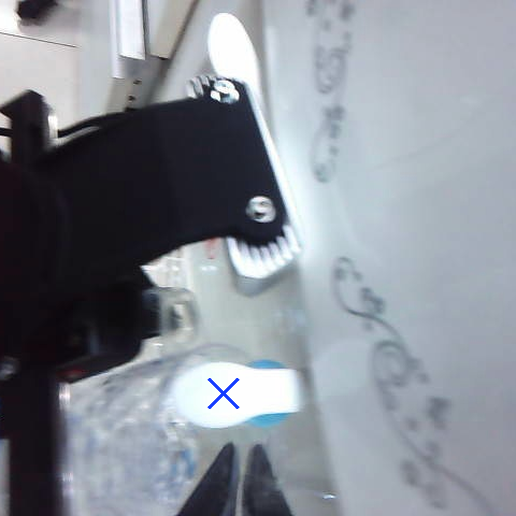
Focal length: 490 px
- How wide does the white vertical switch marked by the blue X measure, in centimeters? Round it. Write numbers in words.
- two centimetres
